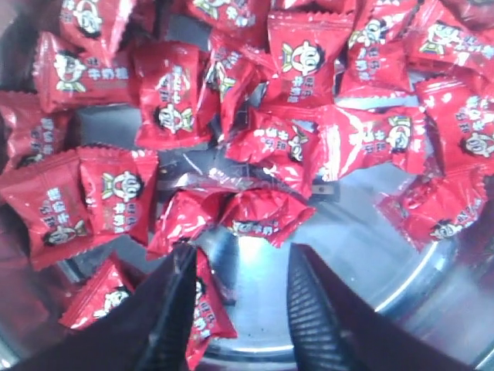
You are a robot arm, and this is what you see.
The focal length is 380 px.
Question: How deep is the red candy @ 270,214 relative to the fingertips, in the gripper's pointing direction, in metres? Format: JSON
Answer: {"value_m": 0.036}

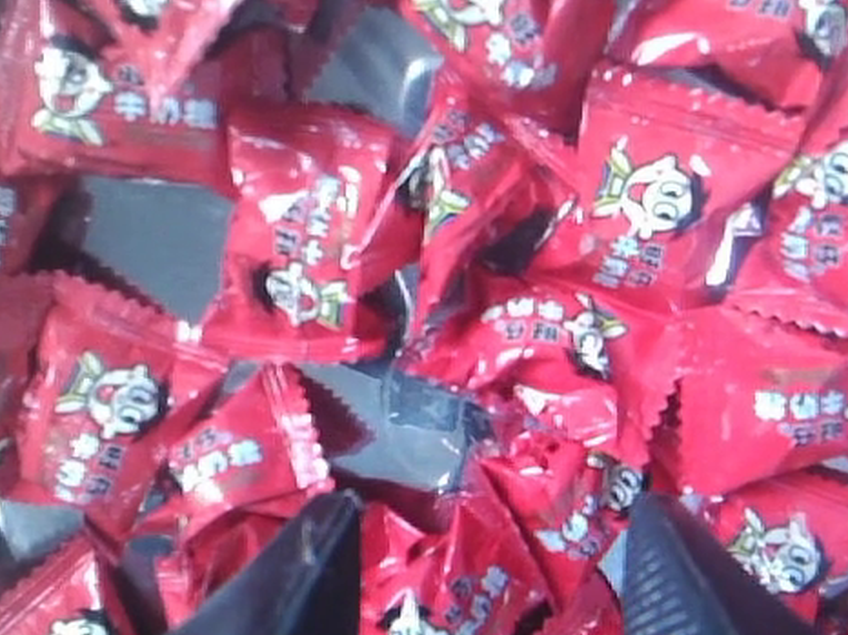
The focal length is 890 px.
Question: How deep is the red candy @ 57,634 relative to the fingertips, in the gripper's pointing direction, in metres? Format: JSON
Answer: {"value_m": 0.028}

